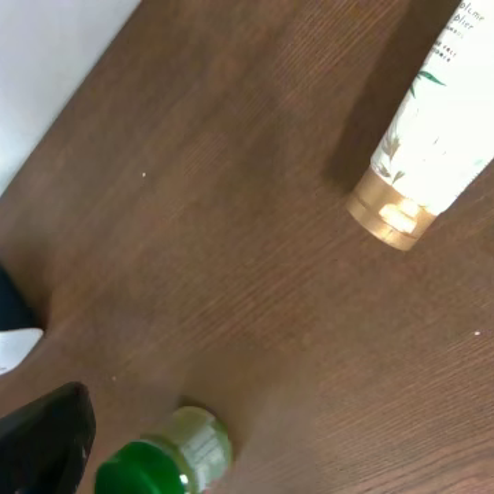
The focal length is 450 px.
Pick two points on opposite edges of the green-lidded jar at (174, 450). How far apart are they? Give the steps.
Real span ≈ 8.5 cm
Opposite edges: (120, 450), (231, 450)
Span in the image = 231 − 120 = 111 px
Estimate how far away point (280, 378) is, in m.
0.336
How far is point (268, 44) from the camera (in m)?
0.306
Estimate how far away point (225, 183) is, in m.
0.334
